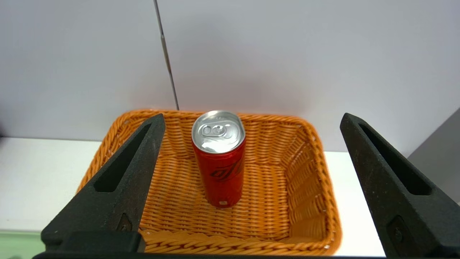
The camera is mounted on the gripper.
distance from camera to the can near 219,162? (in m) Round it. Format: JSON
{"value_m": 0.23}
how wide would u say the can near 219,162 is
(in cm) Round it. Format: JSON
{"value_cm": 5}
